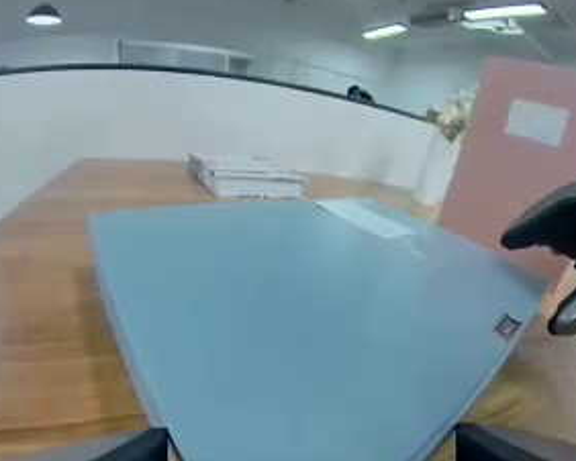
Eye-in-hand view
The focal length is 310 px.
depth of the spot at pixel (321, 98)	83 cm
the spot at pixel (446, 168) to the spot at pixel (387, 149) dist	26 cm
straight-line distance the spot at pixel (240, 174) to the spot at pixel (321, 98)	44 cm
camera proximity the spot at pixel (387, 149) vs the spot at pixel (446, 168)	The spot at pixel (446, 168)
